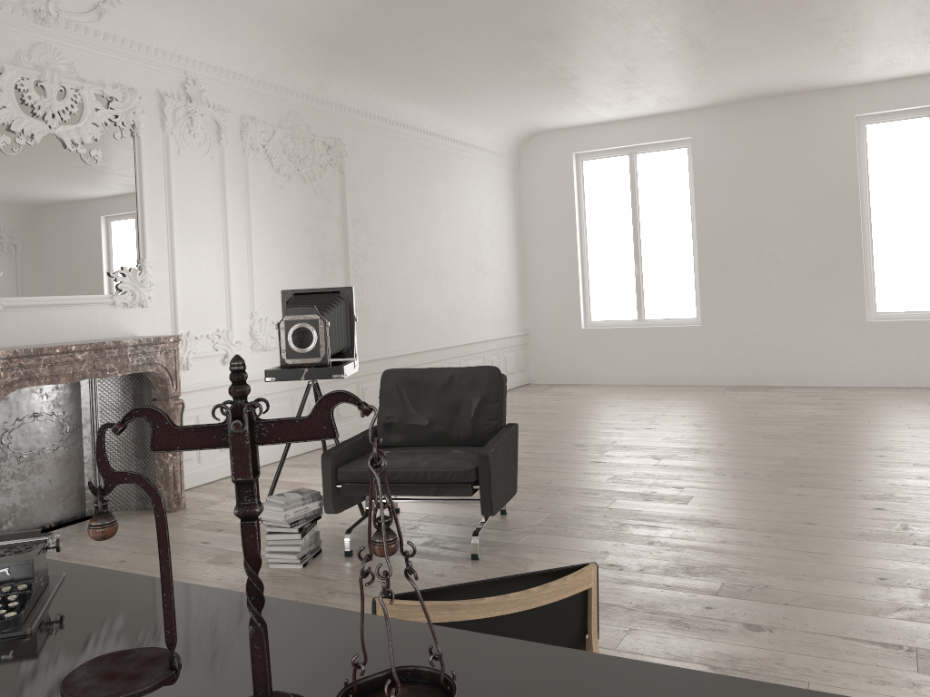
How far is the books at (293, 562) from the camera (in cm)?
447.4
